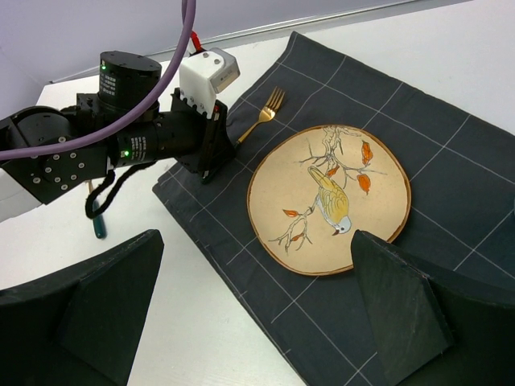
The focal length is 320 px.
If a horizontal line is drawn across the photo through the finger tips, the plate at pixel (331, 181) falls above it.
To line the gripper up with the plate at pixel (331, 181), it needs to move 3.9 inches to the right.
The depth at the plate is 16.3 inches.
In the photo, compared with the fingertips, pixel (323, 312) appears lower.
